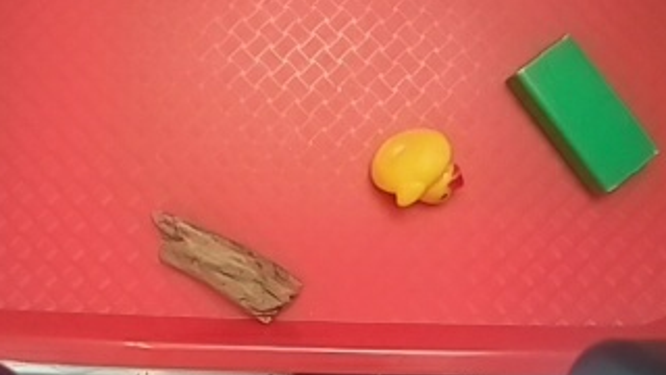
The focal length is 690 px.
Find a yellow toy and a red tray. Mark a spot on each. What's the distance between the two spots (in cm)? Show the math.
Yellow toy: pixel (415, 169), depth ≈ 28.2 cm
Red tray: pixel (265, 338), depth ≈ 27.8 cm
Offset across the image ≈ 9.2 cm
Depth offset = 28.2 - 27.8 = 0.4 cm
Straight-line distance = √(offset across the image² + depth offset²) = √(9.2² + 0.4²) = 9.2 cm
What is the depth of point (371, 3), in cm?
30.3
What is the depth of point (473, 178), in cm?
29.6
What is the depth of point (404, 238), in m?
0.294
